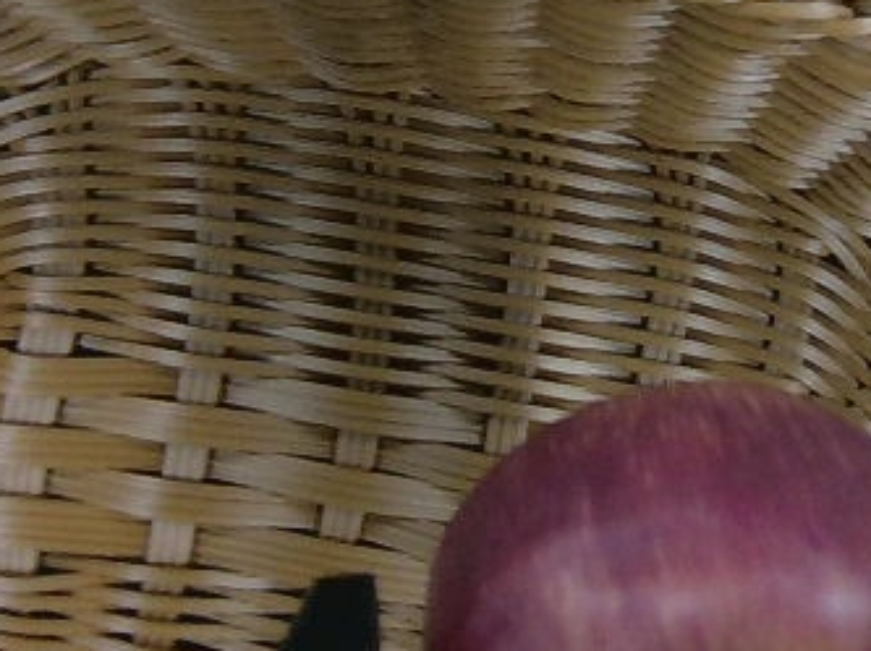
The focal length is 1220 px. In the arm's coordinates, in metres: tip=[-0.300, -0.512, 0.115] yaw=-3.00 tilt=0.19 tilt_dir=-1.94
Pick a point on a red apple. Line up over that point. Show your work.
Red apple: pixel (717, 592)
Where the gripper would land: (706, 607)
Gap right in the picture ≈ -0.002 m
Gap up in the picture ≈ 0.009 m
Picture right, in the arm's axes = (cos(yaw), sin(yaw)) = (cos(-3.00), sin(-3.00)) = (-0.990, -0.141)
Picture up, in the arm's axes = (-sin(yaw), cos(yaw)) = (0.141, -0.990)
Move = gap right · picture right + gap up · picture up = -0.002 · (-0.990, -0.141) + 0.009 · (0.141, -0.990) = (0.003, -0.009) m
New position = tip + move = (-0.300, -0.512) + (0.003, -0.009) = (-0.297, -0.521) m
Distance to move = √(0.003² + (-0.009)²) = 0.009 m
Lined up already (within 0.02 m)? 0.009 < 0.02, so yes
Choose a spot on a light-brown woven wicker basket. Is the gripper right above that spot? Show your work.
Light-brown woven wicker basket: pixel (558, 40)
Where the gripper would land: (706, 607)
Gap right in the picture ≈ -0.015 m
Gap up in the picture ≈ 0.086 m
Picture right, in the arm's axes = (cos(yaw), sin(yaw)) = (cos(-3.00), sin(-3.00)) = (-0.990, -0.141)
Picture up, in the arm's axes = (-sin(yaw), cos(yaw)) = (0.141, -0.990)
Move = gap right · picture right + gap up · picture up = -0.015 · (-0.990, -0.141) + 0.086 · (0.141, -0.990) = (0.027, -0.083) m
New position = tip + move = (-0.300, -0.512) + (0.027, -0.083) = (-0.273, -0.595) m
Distance to move = √(0.027² + (-0.083)²) = 0.087 m
Lined up (within 0.02 m)? 0.087 ≥ 0.02, so no
